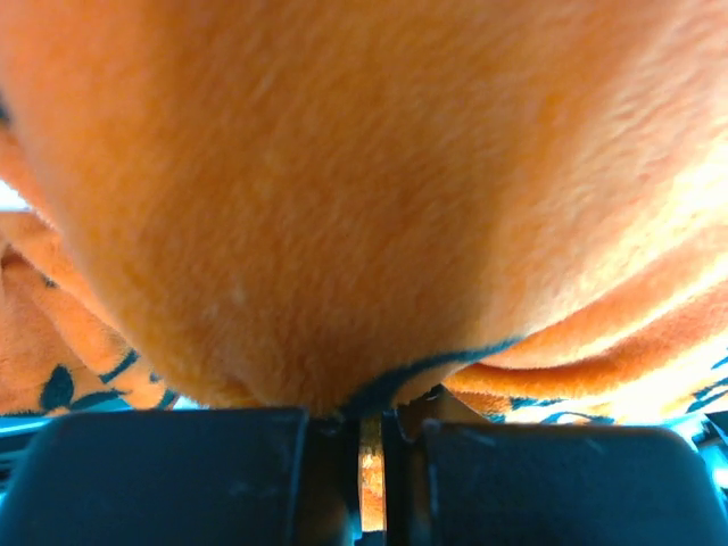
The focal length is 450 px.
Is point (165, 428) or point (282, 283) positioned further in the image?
point (282, 283)

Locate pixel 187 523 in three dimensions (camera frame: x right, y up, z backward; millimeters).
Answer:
(-12, -17, -28)

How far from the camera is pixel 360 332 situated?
76 mm

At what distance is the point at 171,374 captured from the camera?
0.091 meters

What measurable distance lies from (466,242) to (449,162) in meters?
0.013

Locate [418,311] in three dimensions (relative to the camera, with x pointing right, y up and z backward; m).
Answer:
(0.009, -0.007, -0.074)

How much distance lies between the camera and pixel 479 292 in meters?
0.074

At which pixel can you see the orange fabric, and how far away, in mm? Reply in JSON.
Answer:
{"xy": [341, 228], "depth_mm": 69}

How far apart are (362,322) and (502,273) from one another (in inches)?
0.97

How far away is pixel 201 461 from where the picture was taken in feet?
0.100

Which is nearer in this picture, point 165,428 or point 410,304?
point 165,428

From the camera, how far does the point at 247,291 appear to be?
7.6 cm

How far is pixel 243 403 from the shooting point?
3.53 inches

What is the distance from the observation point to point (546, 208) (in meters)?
0.067

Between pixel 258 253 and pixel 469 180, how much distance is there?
3.6cm

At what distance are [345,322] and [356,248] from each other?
0.045 ft

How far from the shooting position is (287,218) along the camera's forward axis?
0.230ft

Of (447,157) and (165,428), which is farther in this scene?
(447,157)
